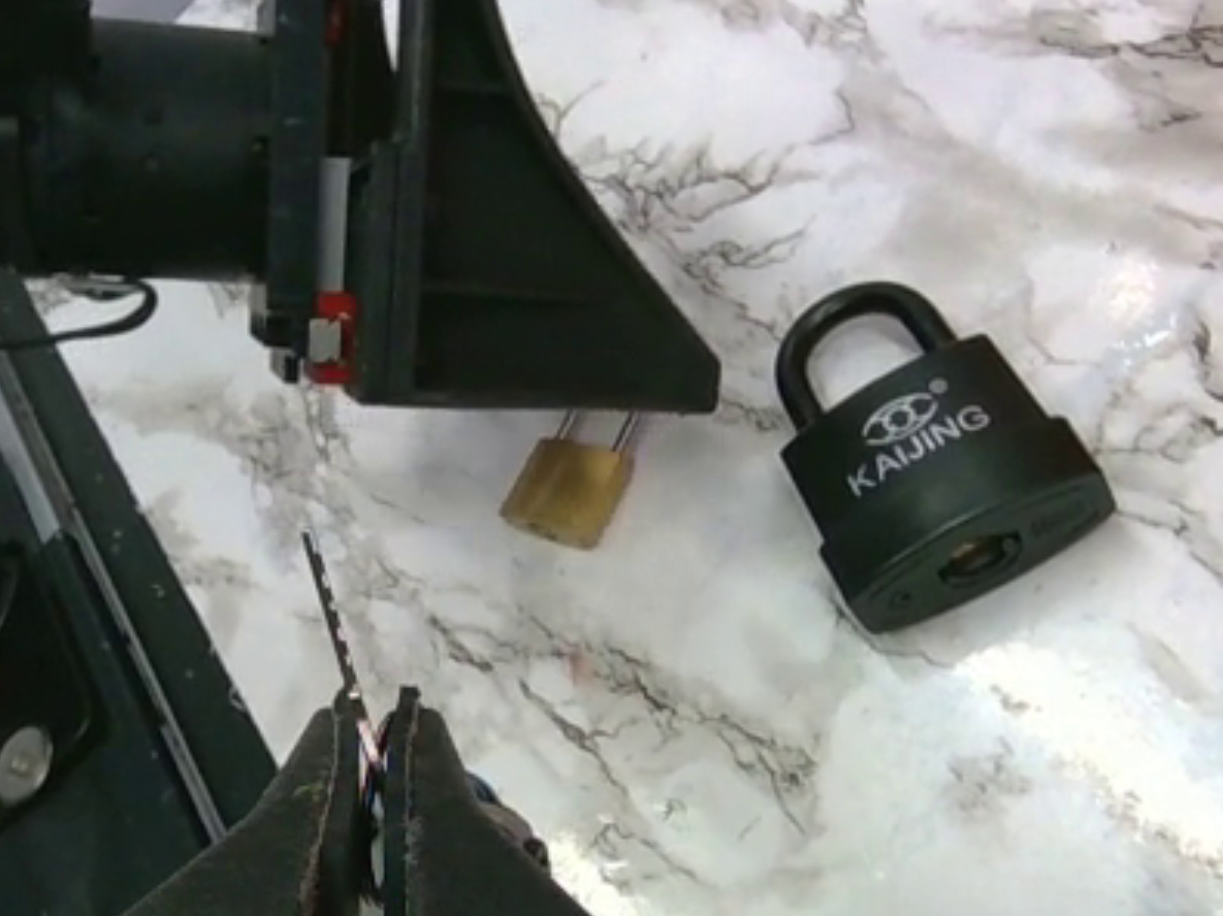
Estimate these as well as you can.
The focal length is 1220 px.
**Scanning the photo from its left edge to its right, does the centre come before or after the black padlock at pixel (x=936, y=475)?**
before

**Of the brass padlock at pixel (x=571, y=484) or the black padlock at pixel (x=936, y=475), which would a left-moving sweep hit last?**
the brass padlock

